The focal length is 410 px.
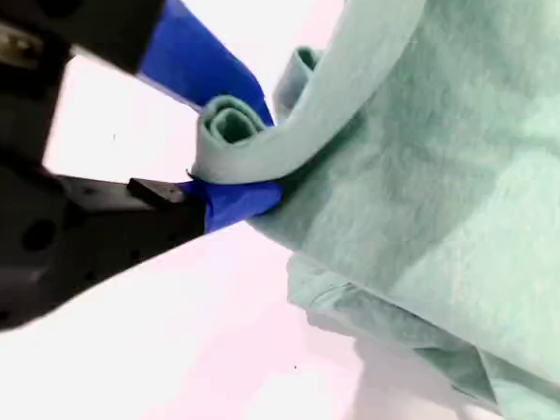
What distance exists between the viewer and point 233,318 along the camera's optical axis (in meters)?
0.241

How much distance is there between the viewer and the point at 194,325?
0.264 metres

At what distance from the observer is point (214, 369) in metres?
0.236

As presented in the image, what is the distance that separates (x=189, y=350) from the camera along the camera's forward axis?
258 millimetres

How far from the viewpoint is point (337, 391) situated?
0.578ft

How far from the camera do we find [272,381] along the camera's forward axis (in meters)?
0.203

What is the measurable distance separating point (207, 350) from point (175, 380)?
0.100 ft

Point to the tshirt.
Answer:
(439, 172)

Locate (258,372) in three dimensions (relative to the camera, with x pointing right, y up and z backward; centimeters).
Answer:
(-1.0, -9.0, -21.2)

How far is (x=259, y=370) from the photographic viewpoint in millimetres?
213

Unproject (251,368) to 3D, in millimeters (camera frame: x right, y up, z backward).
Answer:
(-14, -90, -217)

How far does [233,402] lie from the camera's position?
0.216 meters
